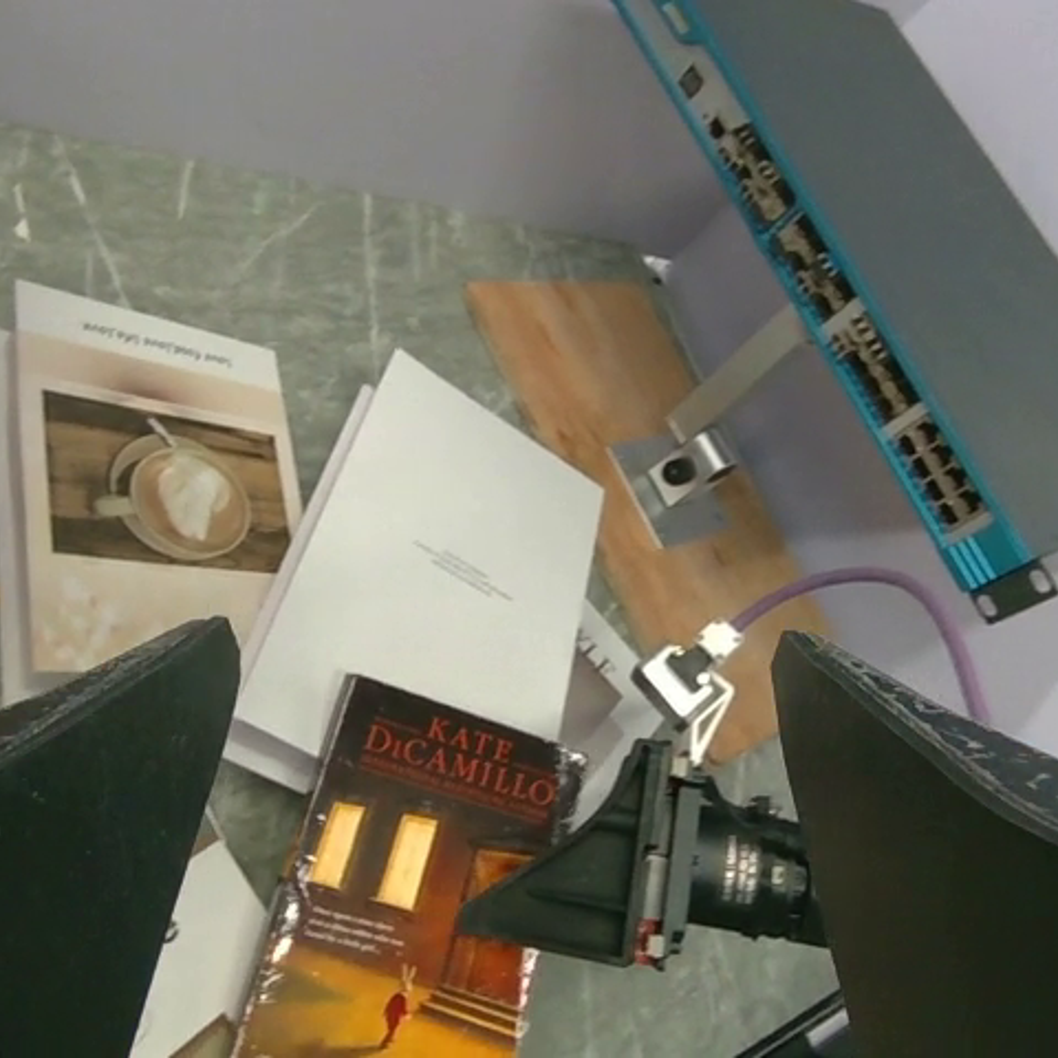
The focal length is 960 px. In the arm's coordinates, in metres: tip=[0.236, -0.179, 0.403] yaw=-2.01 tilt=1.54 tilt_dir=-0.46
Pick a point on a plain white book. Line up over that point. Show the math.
Plain white book: pixel (435, 589)
Going straight down, the gripper lands at: (13, 1019)
Offset right in the image: about 0.135 m
Offset up in the image: about 0.221 m
Image right, in the arm's axes = (cos(yaw), sin(yaw)) = (cos(-2.01), sin(-2.01)) = (-0.425, -0.905)
Image up, in the arm's axes = (-sin(yaw), cos(yaw)) = (0.905, -0.425)
Move = offset right * image right + offset up * image up = 0.135 * (-0.425, -0.905) + 0.221 * (0.905, -0.425) = (0.143, -0.216) m
Target = tip + move = (0.236, -0.179) + (0.143, -0.216) = (0.379, -0.395) m
Length of the move = sqrt(0.143^2 + (-0.216)^2) = 0.259 m
Lined up before the move (within 0.02 m)? 0.259 >= 0.02, so no
